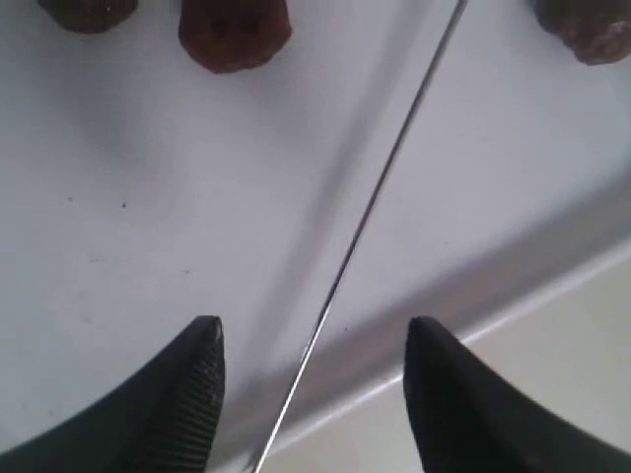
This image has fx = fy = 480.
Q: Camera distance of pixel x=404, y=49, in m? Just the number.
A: 0.139
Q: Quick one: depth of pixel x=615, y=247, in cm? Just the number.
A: 15.0
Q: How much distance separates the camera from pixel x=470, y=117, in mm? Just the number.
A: 145
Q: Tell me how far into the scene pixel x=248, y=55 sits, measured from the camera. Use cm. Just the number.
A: 12.4
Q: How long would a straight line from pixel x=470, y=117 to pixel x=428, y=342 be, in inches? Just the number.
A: 2.9
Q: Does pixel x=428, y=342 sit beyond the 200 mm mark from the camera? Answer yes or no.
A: no
